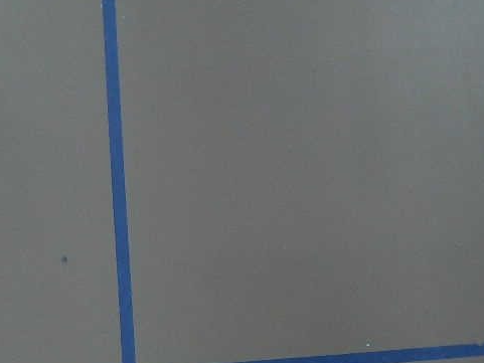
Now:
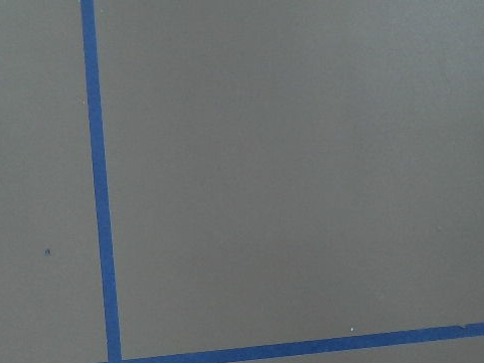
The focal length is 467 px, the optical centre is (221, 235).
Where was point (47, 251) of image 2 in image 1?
[64, 259]
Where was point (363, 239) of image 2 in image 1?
[382, 255]
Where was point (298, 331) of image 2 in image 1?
[314, 345]
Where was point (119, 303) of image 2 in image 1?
[135, 312]
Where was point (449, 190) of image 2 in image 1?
[470, 207]
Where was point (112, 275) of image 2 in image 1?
[128, 284]
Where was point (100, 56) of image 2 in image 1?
[121, 63]
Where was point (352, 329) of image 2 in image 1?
[368, 344]
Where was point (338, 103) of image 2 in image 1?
[360, 116]
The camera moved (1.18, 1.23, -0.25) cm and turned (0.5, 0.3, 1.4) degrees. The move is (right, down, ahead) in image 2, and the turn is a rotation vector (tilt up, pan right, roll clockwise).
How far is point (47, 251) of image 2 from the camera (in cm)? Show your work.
Match in image 1: (64, 259)
Lens distortion: small
With the camera's turn undone = (64, 259) rotated by (-0.5, -0.3, -1.4) degrees = (62, 267)
Shift in y = 267 - 251 = 16 px
Pixels from centre = 267 - 235 = 32 px
Depth = (focal length · move down - pixels from centre · move ahead) / shift = (467 · 1.23 - 32 · (-0.25)) / 16 = (574.41 - (-8)) / 16 = 582.41 / 16 = 36.4 cm
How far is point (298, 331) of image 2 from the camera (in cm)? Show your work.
Match in image 1: (314, 345)
Lens distortion: small
With the camera's turn undone = (314, 345) rotated by (-0.5, -0.3, -1.4) degrees = (314, 347)
Shift in x = 314 - 298 = 16 px
Pixels from centre = 314 - 221 = 93 px
Depth = (focal length · move right - pixels from centre · move ahead) / shift = (467 · 1.18 - 93 · (-0.25)) / 16 = (551.06 - (-23.25)) / 16 = 574.31 / 16 = 35.9 cm
